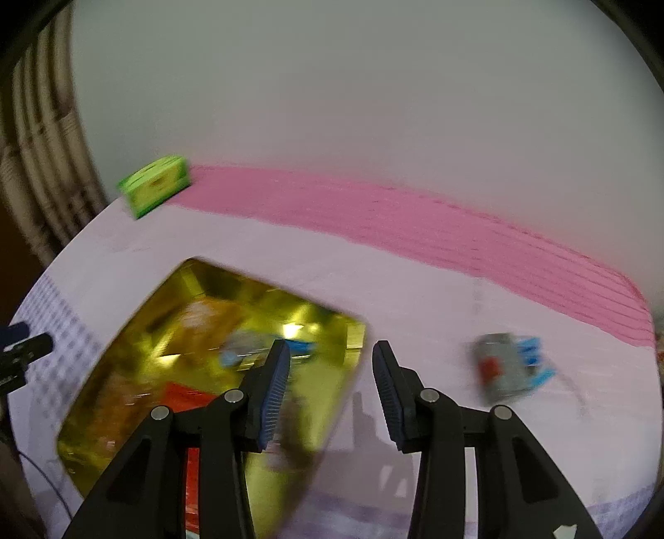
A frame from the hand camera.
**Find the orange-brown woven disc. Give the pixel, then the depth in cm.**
Not in the image

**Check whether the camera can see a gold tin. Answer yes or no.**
Yes

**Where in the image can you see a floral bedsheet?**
Not in view

